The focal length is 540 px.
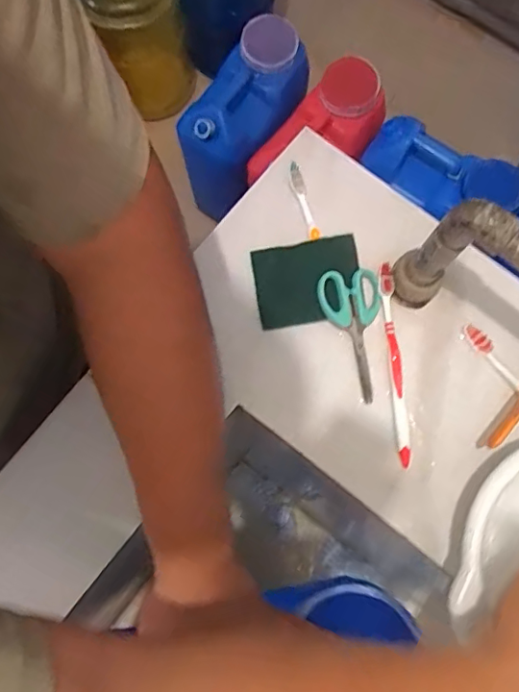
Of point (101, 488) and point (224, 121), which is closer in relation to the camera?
point (101, 488)

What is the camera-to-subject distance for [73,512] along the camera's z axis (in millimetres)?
484

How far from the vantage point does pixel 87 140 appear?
0.872 ft

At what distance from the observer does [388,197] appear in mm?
541

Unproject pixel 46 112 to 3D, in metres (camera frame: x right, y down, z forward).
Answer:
(-0.099, -0.109, 0.250)

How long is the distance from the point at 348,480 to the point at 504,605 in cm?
17.0

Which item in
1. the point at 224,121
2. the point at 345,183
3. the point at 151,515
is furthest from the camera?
the point at 224,121

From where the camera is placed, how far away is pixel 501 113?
1.642m

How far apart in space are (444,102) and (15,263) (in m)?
1.687

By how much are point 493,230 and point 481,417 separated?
8.25 inches

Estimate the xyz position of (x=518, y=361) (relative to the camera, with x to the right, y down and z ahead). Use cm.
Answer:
(24.4, 1.5, 50.4)

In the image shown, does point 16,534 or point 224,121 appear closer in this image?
point 16,534

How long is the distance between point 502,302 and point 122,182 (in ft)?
1.275

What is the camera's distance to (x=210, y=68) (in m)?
1.361

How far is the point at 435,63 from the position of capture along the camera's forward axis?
1.686 metres

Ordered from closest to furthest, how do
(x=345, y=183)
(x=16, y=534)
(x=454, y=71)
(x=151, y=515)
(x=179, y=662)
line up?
(x=179, y=662) < (x=151, y=515) < (x=16, y=534) < (x=345, y=183) < (x=454, y=71)

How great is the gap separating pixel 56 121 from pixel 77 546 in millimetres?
364

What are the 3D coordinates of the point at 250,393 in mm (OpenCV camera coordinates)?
(-9, 45, 503)

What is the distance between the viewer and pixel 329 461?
48.8 cm

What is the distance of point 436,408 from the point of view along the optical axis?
0.502 meters

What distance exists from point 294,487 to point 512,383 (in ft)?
1.508

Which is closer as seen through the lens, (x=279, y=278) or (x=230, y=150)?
(x=279, y=278)

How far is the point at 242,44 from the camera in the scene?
1.123 metres
